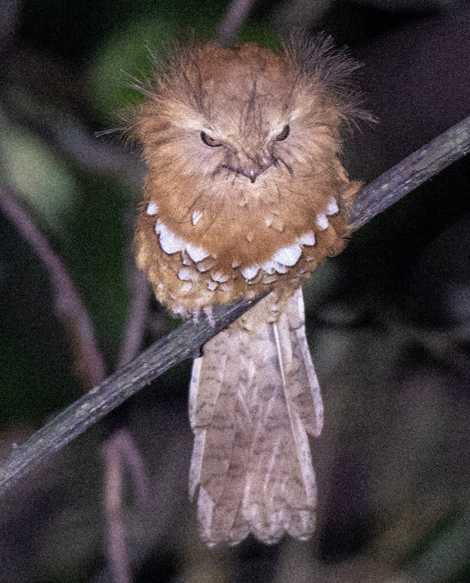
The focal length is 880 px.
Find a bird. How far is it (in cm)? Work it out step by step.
Location: (248, 244)
Endpoints: (244, 44), (262, 541)
Size in the image = √((262 − 244)² + (541 − 44)²) = 497 px
Real size ≈ 21.5 cm
Distance from the camera = focal length × real size / size in the image = 880 × 21.5 / 497 = 38.1 cm
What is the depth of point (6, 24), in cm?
38.9
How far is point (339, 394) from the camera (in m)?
0.415
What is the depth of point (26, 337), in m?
0.404
